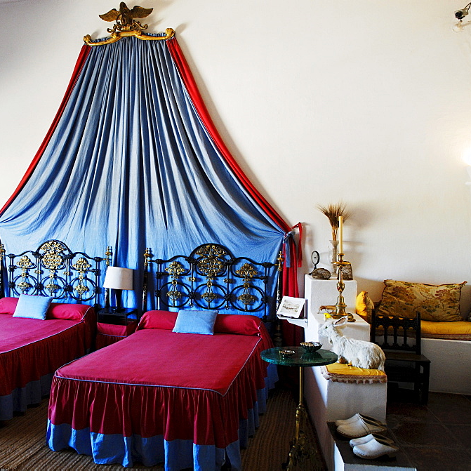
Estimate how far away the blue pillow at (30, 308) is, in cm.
490.2
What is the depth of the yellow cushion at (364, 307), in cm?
404.3
